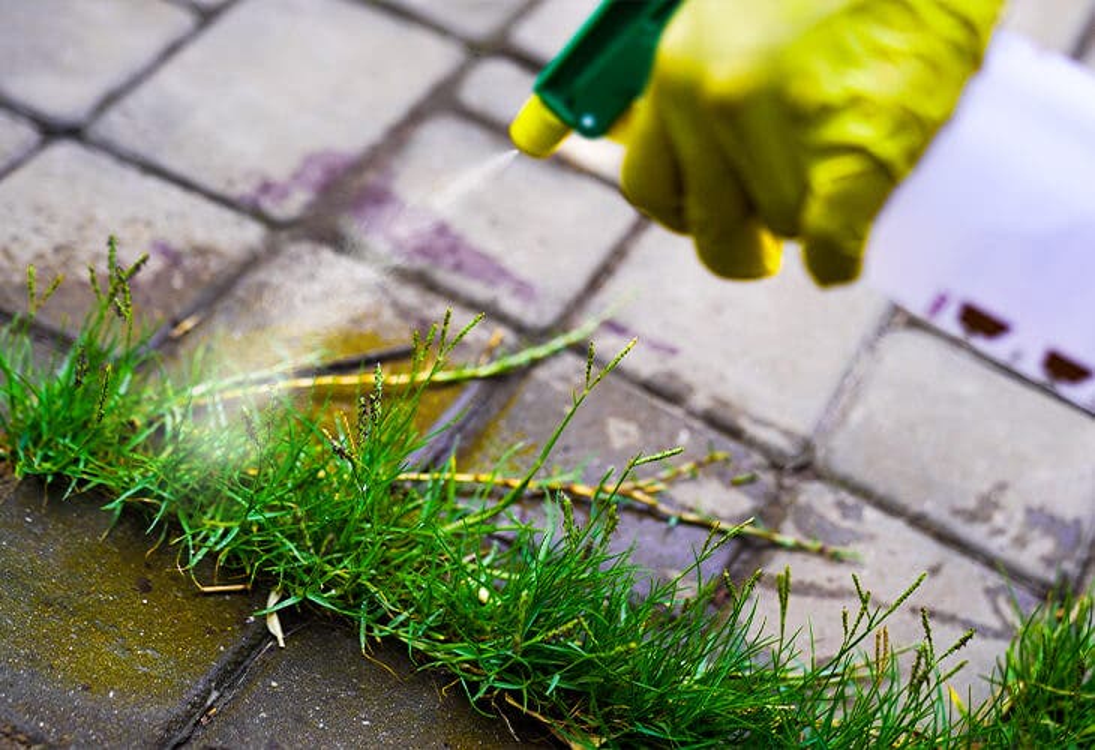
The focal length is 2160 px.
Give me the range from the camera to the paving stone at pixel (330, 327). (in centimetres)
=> Approx. 104.9 centimeters.
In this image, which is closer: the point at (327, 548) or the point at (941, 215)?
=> The point at (941, 215).
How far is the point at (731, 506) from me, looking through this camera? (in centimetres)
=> Approx. 102.0 centimeters.
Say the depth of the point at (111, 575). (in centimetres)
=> Approx. 90.0 centimeters.
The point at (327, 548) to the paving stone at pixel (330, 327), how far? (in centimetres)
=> Approx. 16.8 centimeters.
